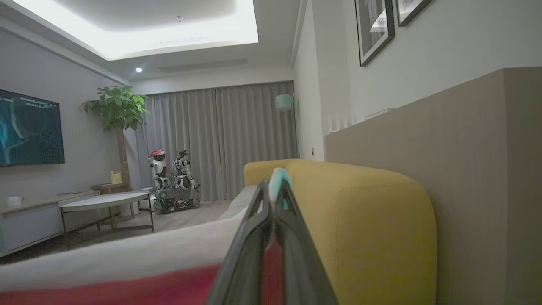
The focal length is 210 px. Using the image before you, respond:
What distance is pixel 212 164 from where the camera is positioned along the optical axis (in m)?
3.92

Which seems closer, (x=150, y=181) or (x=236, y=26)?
(x=236, y=26)

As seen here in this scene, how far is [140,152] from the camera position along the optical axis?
12.712 feet

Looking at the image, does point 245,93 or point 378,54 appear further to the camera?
point 245,93

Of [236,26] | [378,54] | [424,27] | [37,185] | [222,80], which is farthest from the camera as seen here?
[222,80]

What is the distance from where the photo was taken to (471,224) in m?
0.48

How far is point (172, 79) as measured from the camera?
3.78 metres

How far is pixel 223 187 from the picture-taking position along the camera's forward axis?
12.933ft

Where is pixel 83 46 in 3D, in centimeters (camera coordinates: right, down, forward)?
(-246.9, -161.2, 261.0)

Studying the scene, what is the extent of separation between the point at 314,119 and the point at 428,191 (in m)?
1.70

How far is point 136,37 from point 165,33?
1.353 ft

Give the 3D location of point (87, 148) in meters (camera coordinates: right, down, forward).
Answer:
(-2.493, -0.281, 2.765)

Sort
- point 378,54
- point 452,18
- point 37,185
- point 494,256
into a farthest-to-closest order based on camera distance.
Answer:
point 37,185, point 378,54, point 452,18, point 494,256

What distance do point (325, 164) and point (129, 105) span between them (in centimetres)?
321.4

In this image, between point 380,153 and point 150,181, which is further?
point 150,181

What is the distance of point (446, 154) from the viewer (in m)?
0.54

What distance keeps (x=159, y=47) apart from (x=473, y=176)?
3724 millimetres

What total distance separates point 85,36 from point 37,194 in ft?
6.73

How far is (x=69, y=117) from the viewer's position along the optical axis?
2533 millimetres

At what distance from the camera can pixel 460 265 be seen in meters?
0.51

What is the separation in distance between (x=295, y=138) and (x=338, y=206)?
3.39 metres

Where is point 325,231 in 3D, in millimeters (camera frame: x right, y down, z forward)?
(162, 186, 624)

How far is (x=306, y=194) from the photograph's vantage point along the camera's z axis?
3.187 ft
